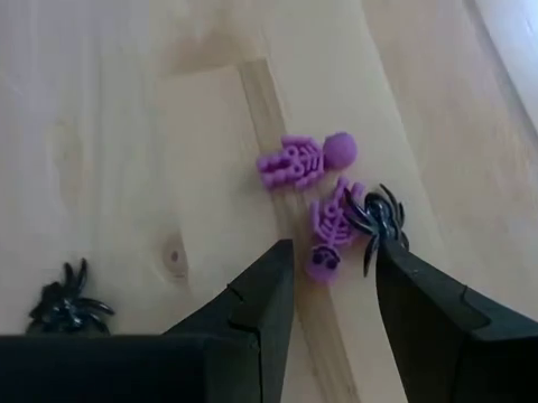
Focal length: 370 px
sideways and up-down end effector shift to the black spider at pixel x=380, y=218:
right 1.3 centimeters and up 0.7 centimeters
forward reach from the jaw tips to the black spider at pixel x=380, y=218:
1.4 centimeters
